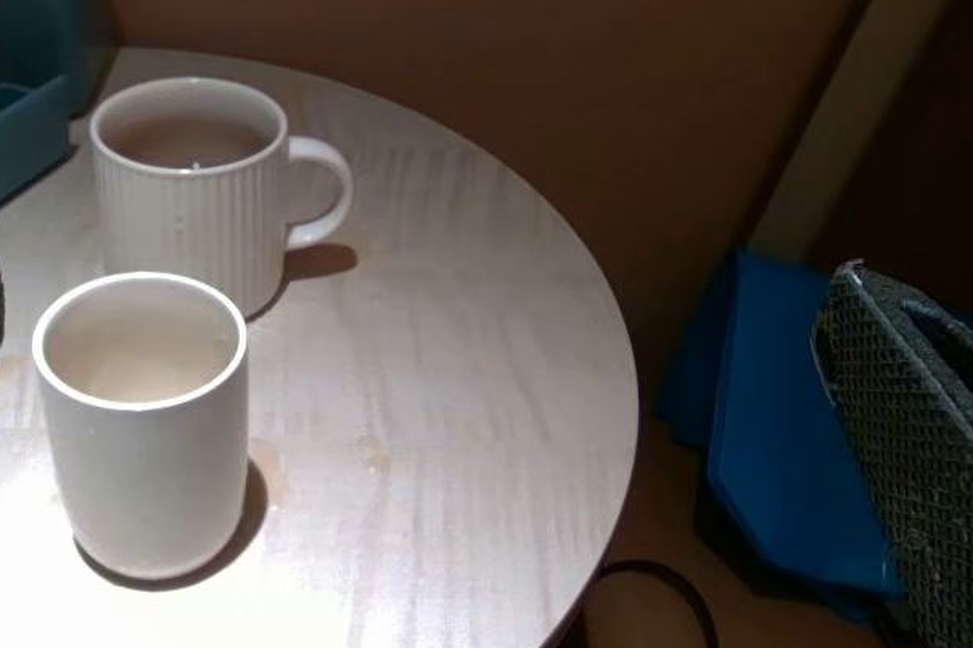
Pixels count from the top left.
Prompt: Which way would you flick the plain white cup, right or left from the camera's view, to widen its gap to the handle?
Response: left

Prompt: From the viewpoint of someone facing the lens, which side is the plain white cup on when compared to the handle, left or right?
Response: right

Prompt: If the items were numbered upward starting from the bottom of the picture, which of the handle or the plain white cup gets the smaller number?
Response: the plain white cup

